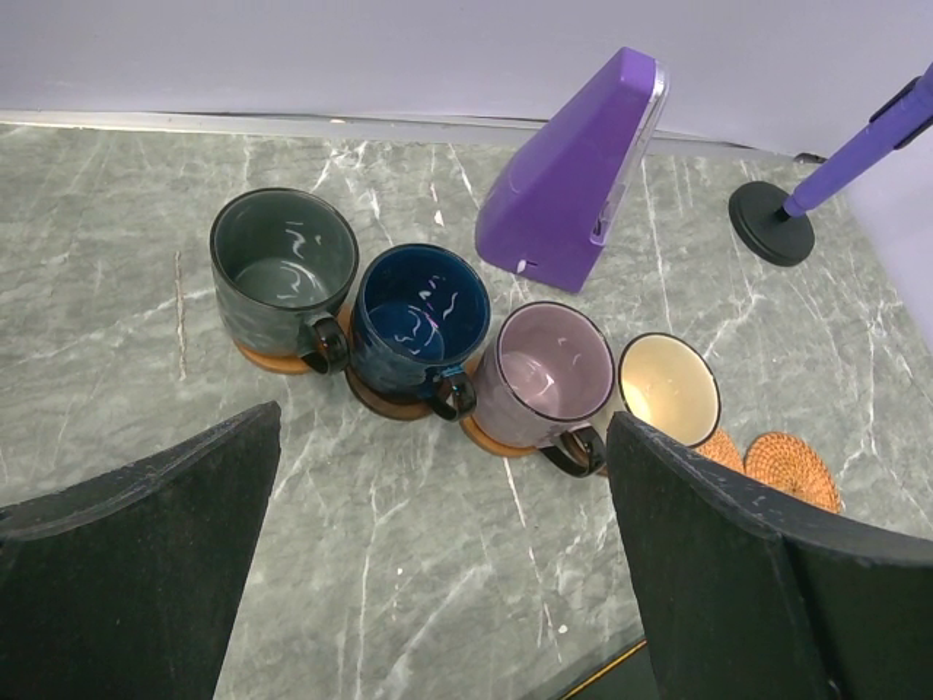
<question>Cutting the photo along a vertical line between the dark green-grey cup at (283, 248) and the navy cup at (423, 299), which half, left or right, would the navy cup at (423, 299) end up in?</question>
<answer>right</answer>
<question>Which direction, left or right, would the dark green-grey cup at (283, 248) need to go to end up on the other side of the lilac cup at (545, 375) as seen by the camera?</question>
<answer>right</answer>
<question>Ranked by vertical place in the image, with rank 1 nearest the top edge, which of the lilac cup at (545, 375) or the dark green-grey cup at (283, 248) has the higher-numbered rank?</question>
<answer>the lilac cup</answer>
